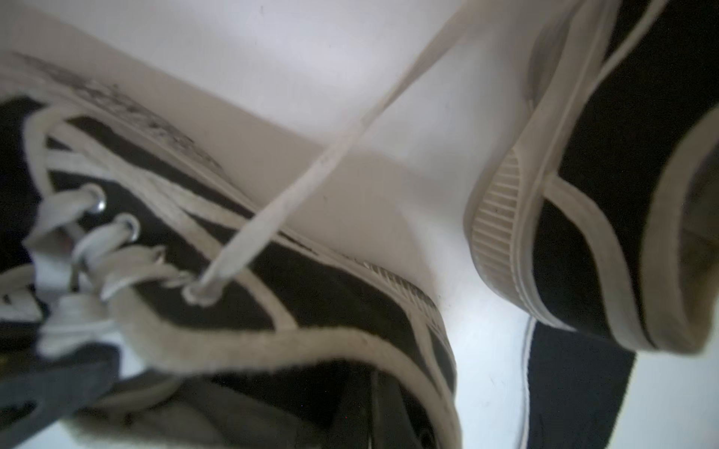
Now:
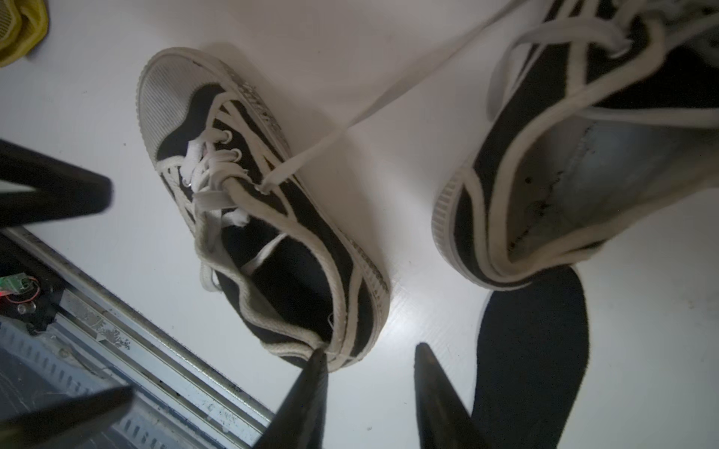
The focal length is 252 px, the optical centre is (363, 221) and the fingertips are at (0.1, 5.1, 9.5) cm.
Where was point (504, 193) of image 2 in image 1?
[671, 231]
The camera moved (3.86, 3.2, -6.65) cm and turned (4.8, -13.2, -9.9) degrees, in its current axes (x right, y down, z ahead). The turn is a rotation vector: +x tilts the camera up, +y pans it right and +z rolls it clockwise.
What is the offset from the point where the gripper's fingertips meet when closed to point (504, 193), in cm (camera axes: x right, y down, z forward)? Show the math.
In image 1: (671, 231)
Lens distortion: small
Without the rotation = (671, 231) rotated by (-4.8, 13.2, 9.9) degrees = (875, 346)
Parallax in x = 875 - 504 = 371 px
Pixels from centre = 875 - 363 = 512 px
Depth = (focal length * move right - pixels from centre * move ahead) / parallax = (252 * 3.86 - 512 * (-6.65)) / 371 = (972.72 - (-3404.8)) / 371 = 4377.52 / 371 = 11.8 cm
Right of the camera = (x - centre x) * depth / focal length = (504 - 363) * 11.8 / 252 = 6.6 cm
Down from the camera = (y - centre y) * depth / focal length = (193 - 221) * 11.8 / 252 = -1.3 cm
Offset = (right, down, depth) - fingertips = (6.6, -1.3, 11.8) - (0.1, 5.1, 9.5) = (6.5, -6.4, 2.3) cm
If I closed now, would that point be between the fingertips? no
